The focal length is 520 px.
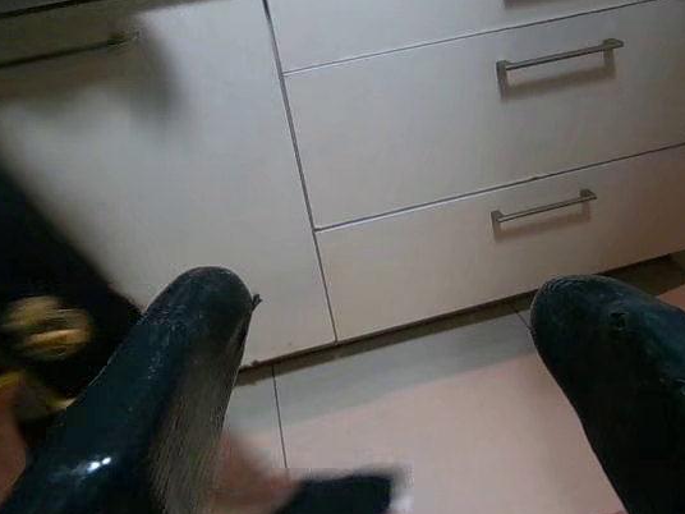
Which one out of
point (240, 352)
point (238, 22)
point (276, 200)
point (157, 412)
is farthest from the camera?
point (276, 200)

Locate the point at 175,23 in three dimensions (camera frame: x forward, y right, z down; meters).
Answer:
(0.613, -0.197, -0.276)

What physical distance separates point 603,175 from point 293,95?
490 mm

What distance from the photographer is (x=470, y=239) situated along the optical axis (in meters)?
0.824

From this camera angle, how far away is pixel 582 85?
711 millimetres

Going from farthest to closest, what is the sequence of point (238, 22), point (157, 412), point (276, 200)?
point (276, 200), point (238, 22), point (157, 412)

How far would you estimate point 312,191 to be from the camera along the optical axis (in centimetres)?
75.0

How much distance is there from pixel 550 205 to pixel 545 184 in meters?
0.038

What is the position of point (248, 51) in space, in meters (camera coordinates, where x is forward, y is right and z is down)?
(0.640, -0.116, -0.253)

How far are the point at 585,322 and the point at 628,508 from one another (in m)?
0.029

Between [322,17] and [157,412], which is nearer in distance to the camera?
[157,412]

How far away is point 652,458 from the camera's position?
0.226 feet

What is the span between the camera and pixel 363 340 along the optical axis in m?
0.986

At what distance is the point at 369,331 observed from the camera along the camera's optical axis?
0.907 m

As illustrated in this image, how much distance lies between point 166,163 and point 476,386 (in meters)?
0.596

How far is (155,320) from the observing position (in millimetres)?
76

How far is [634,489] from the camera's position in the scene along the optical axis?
0.245 ft

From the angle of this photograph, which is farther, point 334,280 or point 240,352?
point 334,280

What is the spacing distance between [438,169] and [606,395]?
0.699 metres

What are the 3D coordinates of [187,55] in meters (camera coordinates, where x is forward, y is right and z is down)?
(0.634, -0.189, -0.246)

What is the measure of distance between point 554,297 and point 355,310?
0.786m

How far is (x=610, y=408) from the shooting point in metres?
0.078

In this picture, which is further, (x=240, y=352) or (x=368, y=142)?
(x=368, y=142)
